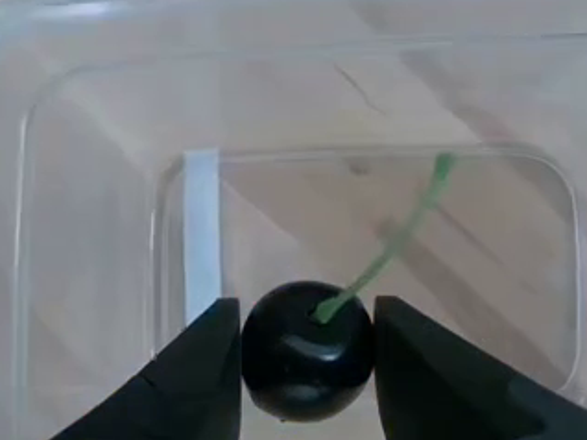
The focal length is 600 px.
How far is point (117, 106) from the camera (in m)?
0.20
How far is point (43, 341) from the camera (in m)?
0.21
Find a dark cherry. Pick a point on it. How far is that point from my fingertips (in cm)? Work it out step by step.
Where the fingertips would meet: pixel (315, 325), depth: about 10.9 cm
Dark cherry: pixel (309, 357), depth: about 10.0 cm
Ahead = object depth - fingertip depth = 10.0 - 10.9 = -0.9 cm
Right of the fingertips: about -0.2 cm
Down from the fingertips: about 0.4 cm
Distance = sqrt(ahead^2 + right^2 + down^2) = sqrt((-0.9)^2 + (-0.2)^2 + 0.4^2) = 1.0 cm
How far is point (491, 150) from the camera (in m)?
0.18
